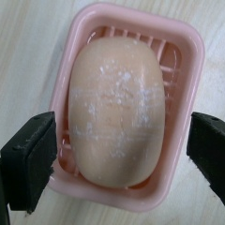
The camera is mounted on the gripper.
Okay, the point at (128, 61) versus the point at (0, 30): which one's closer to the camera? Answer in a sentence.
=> Between the point at (128, 61) and the point at (0, 30), the one closer to the camera is the point at (128, 61).
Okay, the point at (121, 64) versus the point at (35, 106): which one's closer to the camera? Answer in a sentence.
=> Between the point at (121, 64) and the point at (35, 106), the one closer to the camera is the point at (121, 64).
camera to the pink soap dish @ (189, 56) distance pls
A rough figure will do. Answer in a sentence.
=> The camera sees the pink soap dish @ (189, 56) at a depth of 0.13 metres.
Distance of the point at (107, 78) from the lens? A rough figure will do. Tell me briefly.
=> The point at (107, 78) sits 0.11 metres from the camera.
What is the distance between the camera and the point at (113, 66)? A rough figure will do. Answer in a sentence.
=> In this image, the depth of the point at (113, 66) is roughly 0.11 metres.
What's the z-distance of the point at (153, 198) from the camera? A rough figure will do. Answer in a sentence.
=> In this image, the depth of the point at (153, 198) is roughly 0.13 metres.
